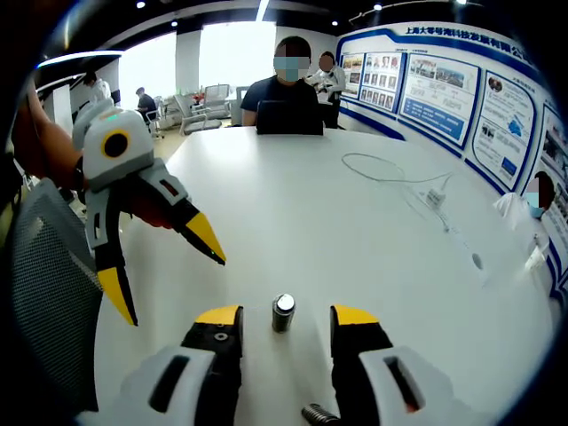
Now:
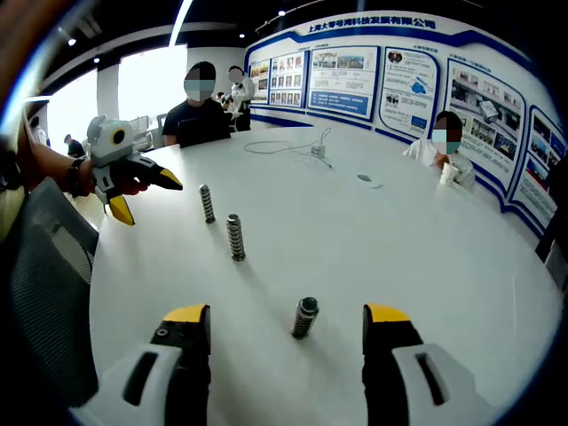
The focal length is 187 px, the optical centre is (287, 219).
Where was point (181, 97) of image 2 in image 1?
[269, 72]
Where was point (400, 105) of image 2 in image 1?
[495, 141]
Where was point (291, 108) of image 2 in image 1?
[382, 110]
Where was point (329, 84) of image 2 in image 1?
[425, 95]
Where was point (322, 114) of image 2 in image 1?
[414, 126]
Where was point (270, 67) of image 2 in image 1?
[364, 61]
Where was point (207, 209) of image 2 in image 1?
[281, 323]
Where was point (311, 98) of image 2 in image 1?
[404, 104]
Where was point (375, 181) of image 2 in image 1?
[486, 271]
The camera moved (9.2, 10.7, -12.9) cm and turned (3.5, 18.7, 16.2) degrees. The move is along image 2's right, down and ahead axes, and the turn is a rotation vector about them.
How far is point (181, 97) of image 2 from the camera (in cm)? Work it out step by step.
Match in image 1: (269, 72)
Lens distortion: too large to triangulate
Depth by eye ≈ 308.1 cm
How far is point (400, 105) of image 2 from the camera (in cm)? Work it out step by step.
Match in image 1: (495, 141)
Lens distortion: too large to triangulate
Depth by eye ≈ 148.1 cm
